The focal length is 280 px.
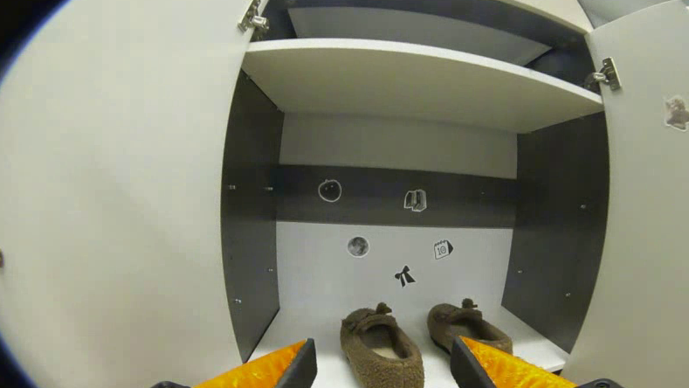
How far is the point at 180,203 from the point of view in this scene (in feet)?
0.61

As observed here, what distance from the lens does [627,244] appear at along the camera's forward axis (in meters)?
0.21

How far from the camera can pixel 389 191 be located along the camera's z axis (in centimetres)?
54.1

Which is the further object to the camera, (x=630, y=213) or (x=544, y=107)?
(x=544, y=107)

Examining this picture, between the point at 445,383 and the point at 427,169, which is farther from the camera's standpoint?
the point at 427,169

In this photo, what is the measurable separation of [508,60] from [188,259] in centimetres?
66.2

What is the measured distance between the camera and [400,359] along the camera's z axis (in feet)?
0.81

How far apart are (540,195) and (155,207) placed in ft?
1.87

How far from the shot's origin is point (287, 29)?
1.284ft

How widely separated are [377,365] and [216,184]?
0.27 meters

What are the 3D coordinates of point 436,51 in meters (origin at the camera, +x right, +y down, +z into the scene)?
(0.090, -0.179, 0.257)

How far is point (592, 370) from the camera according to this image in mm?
190

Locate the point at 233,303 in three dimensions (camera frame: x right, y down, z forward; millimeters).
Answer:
(-146, 150, 310)

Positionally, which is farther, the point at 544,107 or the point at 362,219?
the point at 362,219

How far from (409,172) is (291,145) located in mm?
244

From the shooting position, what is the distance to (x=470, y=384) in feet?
0.30

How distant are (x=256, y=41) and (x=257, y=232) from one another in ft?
1.03

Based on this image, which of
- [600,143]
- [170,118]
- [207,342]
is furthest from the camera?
[600,143]

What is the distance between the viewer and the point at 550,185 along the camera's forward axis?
408 millimetres

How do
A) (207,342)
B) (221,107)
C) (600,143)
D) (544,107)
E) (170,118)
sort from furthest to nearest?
(544,107)
(600,143)
(221,107)
(207,342)
(170,118)

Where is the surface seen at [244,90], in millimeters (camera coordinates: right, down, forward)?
(-133, -153, 327)

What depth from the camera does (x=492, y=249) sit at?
1.743 feet

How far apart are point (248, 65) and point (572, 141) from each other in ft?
1.64
